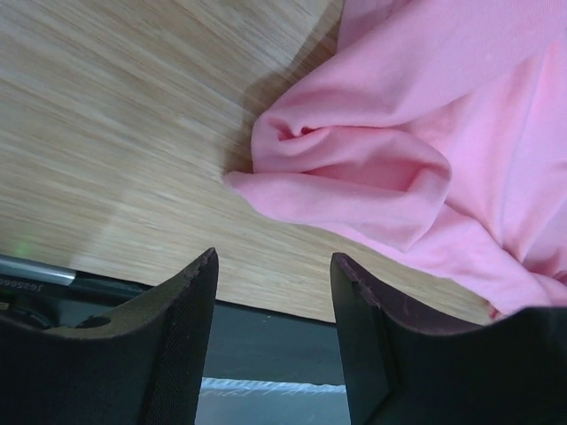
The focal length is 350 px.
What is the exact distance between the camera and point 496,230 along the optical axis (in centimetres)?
29.8

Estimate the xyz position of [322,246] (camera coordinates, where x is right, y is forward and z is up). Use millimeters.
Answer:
(29, 258, -24)

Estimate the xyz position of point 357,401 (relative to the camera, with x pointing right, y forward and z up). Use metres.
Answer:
(0.021, 0.099, -0.054)

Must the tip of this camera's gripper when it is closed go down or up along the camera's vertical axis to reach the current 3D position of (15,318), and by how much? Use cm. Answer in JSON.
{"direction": "down", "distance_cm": 3.9}

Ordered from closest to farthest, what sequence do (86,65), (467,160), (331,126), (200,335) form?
(200,335) → (86,65) → (331,126) → (467,160)

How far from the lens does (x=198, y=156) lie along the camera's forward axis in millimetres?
180

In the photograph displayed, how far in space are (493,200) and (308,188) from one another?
0.185m

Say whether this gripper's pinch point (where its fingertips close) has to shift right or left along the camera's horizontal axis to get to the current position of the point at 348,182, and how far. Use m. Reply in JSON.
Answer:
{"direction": "right", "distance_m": 0.036}

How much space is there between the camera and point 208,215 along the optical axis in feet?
0.684

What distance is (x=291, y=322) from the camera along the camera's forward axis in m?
0.317

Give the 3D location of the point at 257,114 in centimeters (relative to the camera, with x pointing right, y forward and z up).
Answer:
(-1.3, 17.3, 5.0)

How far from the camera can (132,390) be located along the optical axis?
0.061m

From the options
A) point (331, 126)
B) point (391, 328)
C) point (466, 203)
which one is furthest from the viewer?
point (466, 203)

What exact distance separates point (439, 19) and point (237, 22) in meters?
0.082

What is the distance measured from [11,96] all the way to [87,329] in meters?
0.123

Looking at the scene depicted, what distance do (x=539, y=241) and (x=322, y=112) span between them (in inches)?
12.40

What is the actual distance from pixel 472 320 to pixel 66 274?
45.6 centimetres

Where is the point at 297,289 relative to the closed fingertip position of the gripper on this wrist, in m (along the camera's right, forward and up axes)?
(0.014, 0.138, -0.044)

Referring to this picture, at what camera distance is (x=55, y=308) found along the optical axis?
0.700ft

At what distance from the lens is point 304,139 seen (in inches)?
6.60

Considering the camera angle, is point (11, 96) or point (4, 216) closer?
point (11, 96)

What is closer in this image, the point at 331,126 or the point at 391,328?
the point at 391,328

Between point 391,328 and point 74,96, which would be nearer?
point 391,328

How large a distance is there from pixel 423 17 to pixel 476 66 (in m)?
0.037

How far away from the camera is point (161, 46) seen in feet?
0.463

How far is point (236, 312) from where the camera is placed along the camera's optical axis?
11.10 inches

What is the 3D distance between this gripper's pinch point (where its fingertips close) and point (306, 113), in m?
0.067
